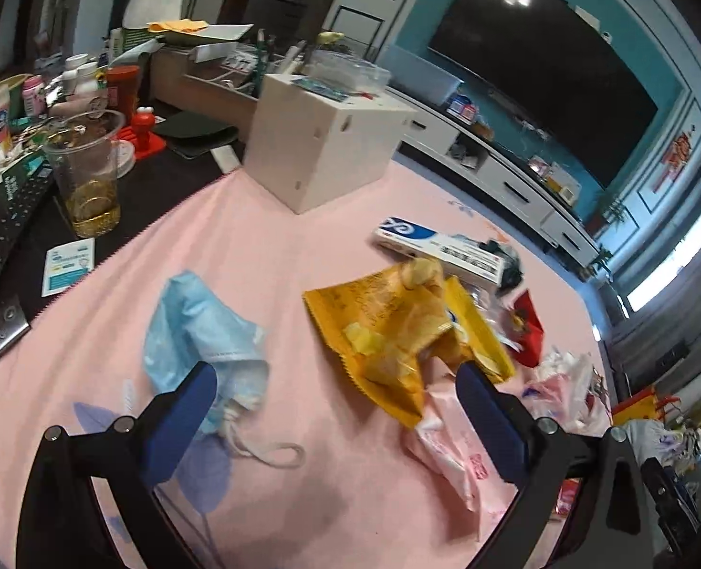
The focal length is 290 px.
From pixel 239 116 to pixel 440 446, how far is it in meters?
0.401

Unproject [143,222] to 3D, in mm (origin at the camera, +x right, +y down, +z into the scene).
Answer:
(-180, -55, 205)

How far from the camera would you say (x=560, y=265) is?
1.873m

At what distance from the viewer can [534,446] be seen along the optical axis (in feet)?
0.195

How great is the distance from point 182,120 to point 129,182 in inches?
5.59

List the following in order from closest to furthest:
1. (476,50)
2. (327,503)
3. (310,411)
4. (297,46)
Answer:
(327,503) < (310,411) < (297,46) < (476,50)

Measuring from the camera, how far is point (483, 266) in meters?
0.268

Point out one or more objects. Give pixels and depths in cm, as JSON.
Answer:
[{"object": "yellow snack bag", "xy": [393, 328], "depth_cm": 18.6}, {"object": "blue face mask", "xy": [203, 323], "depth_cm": 12.5}, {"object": "pink wrapper", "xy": [451, 457], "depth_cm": 15.6}, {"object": "white box", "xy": [322, 137], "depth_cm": 22.7}]

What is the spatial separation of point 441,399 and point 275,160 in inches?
10.11

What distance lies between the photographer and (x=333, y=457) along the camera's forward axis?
6.42 inches

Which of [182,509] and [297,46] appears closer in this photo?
[182,509]

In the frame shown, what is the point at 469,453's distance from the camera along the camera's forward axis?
0.519ft

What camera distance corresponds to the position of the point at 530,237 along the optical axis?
6.000 ft

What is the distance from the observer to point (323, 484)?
0.149m

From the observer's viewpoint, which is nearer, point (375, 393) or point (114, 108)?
point (375, 393)

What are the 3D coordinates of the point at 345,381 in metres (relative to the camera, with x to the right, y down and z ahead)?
(-0.003, 0.069, 0.201)

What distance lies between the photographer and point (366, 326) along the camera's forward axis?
20.1cm
